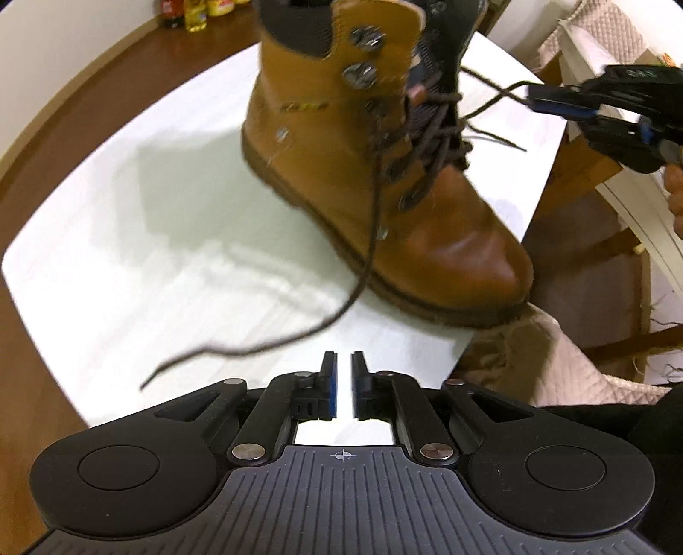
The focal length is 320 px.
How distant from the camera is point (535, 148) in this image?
1.113 feet

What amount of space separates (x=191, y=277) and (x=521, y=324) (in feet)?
2.19

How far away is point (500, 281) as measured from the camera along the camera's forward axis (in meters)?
0.23

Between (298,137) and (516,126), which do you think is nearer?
(298,137)

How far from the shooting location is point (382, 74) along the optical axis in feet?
0.45

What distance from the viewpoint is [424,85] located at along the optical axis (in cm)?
15.7

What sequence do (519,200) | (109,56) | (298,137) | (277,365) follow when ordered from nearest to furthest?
(298,137), (277,365), (519,200), (109,56)

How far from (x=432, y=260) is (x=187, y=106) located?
0.916 feet

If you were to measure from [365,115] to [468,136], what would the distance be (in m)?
0.23

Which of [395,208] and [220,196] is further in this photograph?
[220,196]

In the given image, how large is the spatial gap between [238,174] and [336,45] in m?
0.17

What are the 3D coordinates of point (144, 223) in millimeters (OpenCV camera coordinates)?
(-175, -53, 247)

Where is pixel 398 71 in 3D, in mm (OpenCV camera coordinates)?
(30, -107, 135)

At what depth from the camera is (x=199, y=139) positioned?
26.6 cm

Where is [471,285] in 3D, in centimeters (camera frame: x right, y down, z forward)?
(9.7, 0.2, 22.3)

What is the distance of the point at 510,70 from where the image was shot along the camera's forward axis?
39.0 centimetres

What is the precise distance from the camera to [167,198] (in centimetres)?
25.5

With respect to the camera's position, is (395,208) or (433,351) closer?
(395,208)

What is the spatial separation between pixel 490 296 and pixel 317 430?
0.556ft

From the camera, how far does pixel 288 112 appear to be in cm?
17.5

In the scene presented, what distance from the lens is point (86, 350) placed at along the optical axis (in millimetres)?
209

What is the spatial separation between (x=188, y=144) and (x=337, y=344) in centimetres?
23.2

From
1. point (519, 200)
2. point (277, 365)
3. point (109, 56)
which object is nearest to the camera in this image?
point (277, 365)
